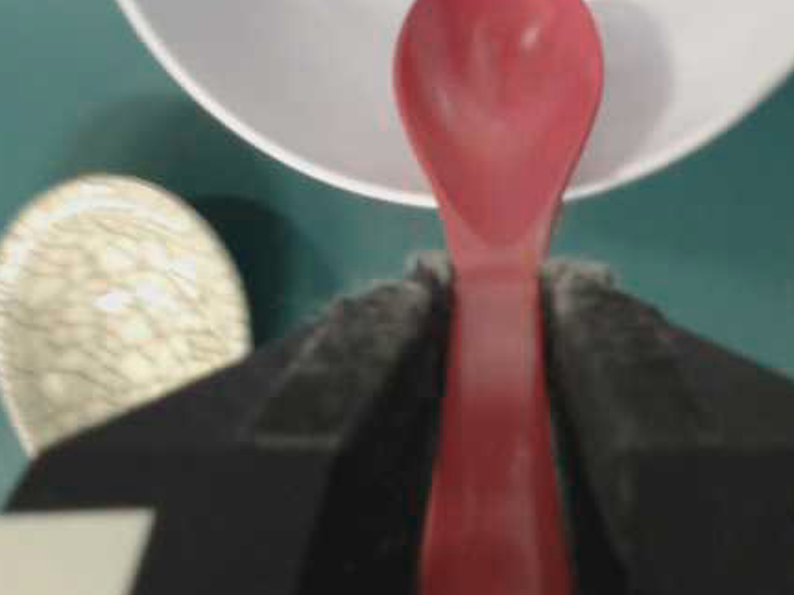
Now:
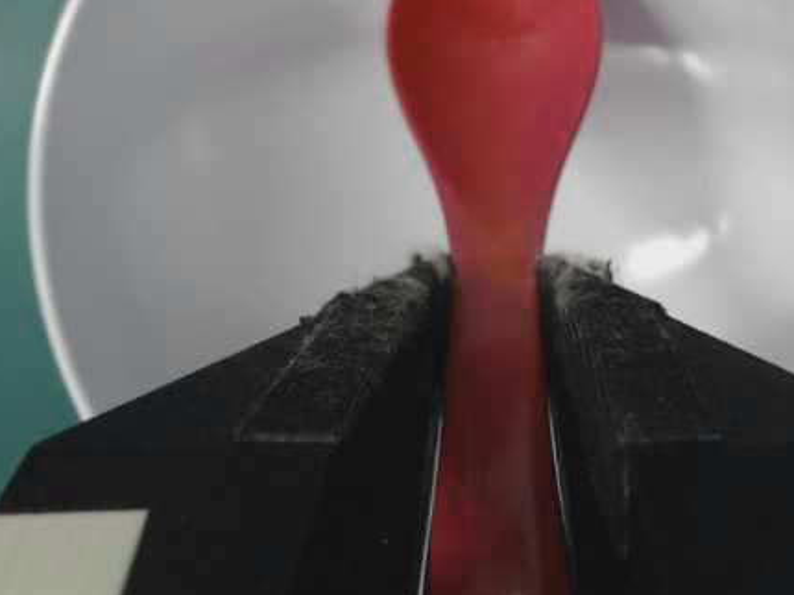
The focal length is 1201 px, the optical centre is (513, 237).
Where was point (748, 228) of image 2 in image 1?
out of view
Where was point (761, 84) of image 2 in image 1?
out of view
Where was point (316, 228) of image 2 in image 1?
out of view
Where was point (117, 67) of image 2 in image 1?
out of view
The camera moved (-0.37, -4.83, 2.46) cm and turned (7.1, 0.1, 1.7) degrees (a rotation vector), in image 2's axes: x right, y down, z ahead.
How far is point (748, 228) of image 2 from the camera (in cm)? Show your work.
Match in image 1: out of view, so can't triangulate
Depth by eye ≈ 23.3 cm
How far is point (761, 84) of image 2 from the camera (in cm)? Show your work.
Match in image 1: out of view, so can't triangulate
Depth by eye ≈ 22.8 cm
